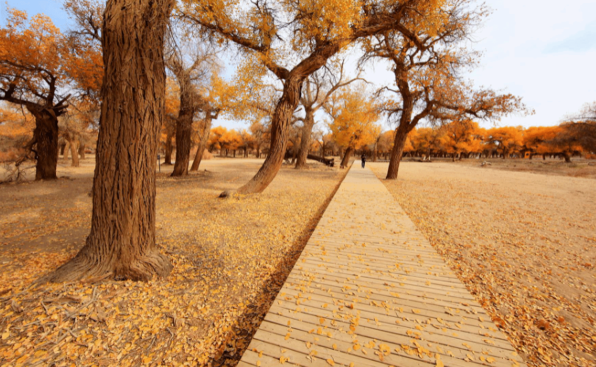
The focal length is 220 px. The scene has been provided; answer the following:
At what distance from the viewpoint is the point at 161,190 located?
9188mm

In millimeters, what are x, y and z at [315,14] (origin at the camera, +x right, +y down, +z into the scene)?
(517, -5092, 6500)

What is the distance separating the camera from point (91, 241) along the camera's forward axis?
2.91 meters

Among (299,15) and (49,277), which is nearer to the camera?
(49,277)

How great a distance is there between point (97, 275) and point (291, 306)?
2.52 m

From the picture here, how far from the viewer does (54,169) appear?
11.5 metres

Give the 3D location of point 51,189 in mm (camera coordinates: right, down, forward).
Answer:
(-10144, 263, 8898)

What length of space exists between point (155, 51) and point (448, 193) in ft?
37.8

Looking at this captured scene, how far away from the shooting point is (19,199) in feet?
24.0

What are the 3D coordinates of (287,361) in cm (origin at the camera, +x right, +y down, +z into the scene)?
(-9, 147, 179)

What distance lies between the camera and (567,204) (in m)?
7.94

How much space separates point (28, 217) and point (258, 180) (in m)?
6.14

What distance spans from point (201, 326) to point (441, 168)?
99.2 feet

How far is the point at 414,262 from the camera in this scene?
3406 mm

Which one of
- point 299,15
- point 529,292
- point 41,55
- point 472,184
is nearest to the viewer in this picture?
point 529,292

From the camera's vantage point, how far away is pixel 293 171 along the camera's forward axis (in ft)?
60.3

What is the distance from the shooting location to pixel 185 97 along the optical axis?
456 inches

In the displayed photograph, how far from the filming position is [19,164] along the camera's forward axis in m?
10.0

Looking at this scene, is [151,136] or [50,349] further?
[151,136]

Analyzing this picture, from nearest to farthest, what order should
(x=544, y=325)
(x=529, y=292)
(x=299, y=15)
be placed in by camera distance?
(x=544, y=325) → (x=529, y=292) → (x=299, y=15)

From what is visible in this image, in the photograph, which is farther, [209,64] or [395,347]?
[209,64]

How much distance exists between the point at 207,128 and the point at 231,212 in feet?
35.0

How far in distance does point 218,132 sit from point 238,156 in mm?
15946
